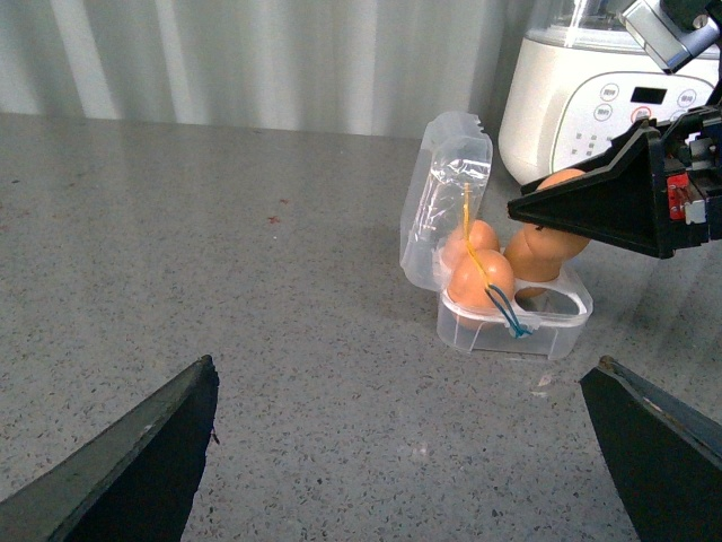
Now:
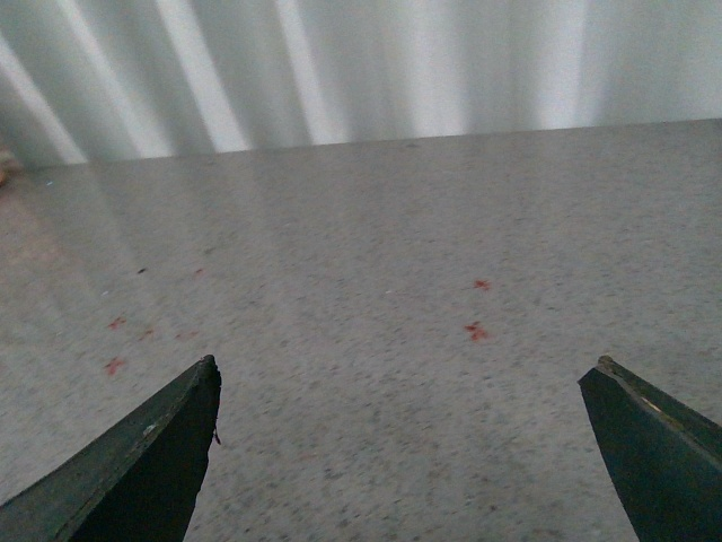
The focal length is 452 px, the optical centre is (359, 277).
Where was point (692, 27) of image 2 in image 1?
[437, 79]
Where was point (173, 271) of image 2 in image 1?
[46, 188]
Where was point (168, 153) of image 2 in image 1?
[36, 111]
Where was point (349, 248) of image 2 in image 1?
[196, 183]
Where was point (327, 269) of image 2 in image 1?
[178, 192]
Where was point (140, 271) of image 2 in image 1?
[13, 186]
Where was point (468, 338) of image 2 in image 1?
[266, 224]
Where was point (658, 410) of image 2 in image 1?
on the gripper
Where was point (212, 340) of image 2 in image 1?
[83, 223]
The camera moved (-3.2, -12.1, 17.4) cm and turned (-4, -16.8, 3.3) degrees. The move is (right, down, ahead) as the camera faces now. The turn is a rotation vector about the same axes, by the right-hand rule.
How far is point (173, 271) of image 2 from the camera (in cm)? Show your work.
Match in image 1: (46, 188)
Lens distortion: small
Without the rotation = (46, 188) rotated by (4, 16.8, -3.3) degrees = (206, 182)
Disparity in y = 182 − 271 = -89 px
Pixels from centre = 182 − 277 = -95 px
Depth = (focal length × move down − pixels from centre × move ahead) / disparity = (452 × (-12.1) − (-95) × 17.4) / (-89) = (-5469.2 − (-1653)) / (-89) = -3816.2 / (-89) = 42.9 cm
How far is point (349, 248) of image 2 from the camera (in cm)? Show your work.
Match in image 1: (196, 183)
Lens distortion: small
Without the rotation = (196, 183) rotated by (4, 16.8, -3.3) degrees = (328, 162)
Disparity in y = 162 − 248 = -86 px
Pixels from centre = 162 − 277 = -115 px
Depth = (focal length × move down − pixels from centre × move ahead) / disparity = (452 × (-12.1) − (-115) × 17.4) / (-86) = (-5469.2 − (-2001)) / (-86) = -3468.2 / (-86) = 40.3 cm
